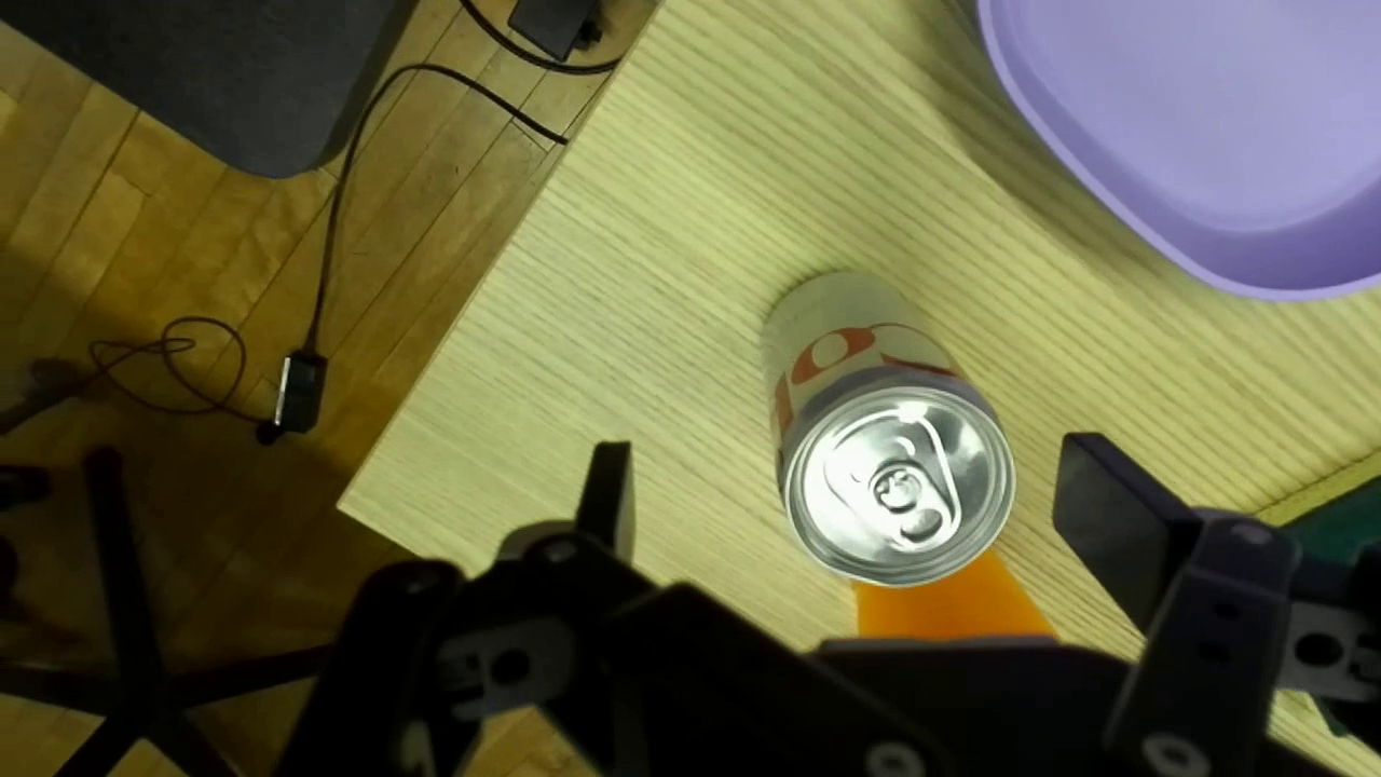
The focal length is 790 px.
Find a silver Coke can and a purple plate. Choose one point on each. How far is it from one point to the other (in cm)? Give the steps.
Silver Coke can: at (893, 451), depth ≈ 19.2 cm
Purple plate: at (1201, 100), depth ≈ 24.7 cm
Gap across the image ≈ 15.2 cm
Depth gap = 24.7 − 19.2 = 5.5 cm
Total distance = √(gap across the image² + depth gap²) = √(15.2² + 5.5²) = 16.2 cm
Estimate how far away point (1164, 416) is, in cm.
29.0
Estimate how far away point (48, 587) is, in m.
1.276
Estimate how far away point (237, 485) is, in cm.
118.8
